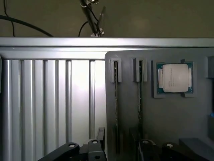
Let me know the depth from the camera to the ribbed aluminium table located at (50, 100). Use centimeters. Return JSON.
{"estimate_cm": 22.3}
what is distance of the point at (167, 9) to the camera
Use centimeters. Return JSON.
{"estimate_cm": 106.2}
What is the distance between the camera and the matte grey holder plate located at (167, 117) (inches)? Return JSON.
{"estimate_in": 8.2}
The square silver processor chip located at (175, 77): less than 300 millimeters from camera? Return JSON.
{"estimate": true}
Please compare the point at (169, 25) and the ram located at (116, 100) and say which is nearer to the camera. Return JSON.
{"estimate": "ram located at (116, 100)"}
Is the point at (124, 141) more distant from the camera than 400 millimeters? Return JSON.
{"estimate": false}
